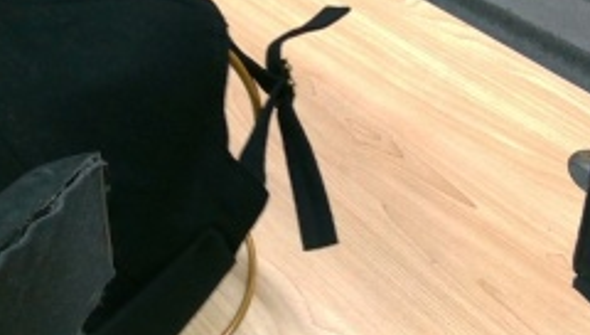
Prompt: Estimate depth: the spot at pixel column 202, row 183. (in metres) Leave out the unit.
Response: 0.198

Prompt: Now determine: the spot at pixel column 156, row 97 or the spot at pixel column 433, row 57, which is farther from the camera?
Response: spot at pixel column 433, row 57

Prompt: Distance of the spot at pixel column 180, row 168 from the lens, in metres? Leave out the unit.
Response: 0.188

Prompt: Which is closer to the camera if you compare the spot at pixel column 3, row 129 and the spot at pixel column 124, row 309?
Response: spot at pixel column 3, row 129

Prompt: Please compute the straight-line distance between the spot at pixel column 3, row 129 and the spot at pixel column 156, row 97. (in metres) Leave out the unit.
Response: 0.046

